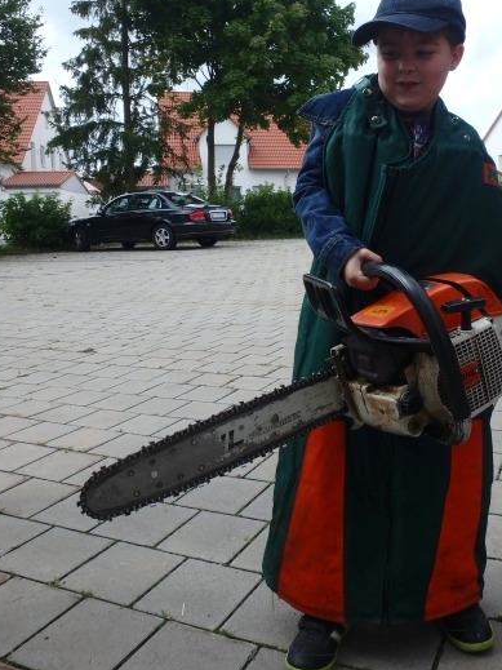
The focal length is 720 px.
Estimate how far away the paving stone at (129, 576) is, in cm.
222.7
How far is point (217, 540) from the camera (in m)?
2.45
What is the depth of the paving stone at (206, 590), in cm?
210.9
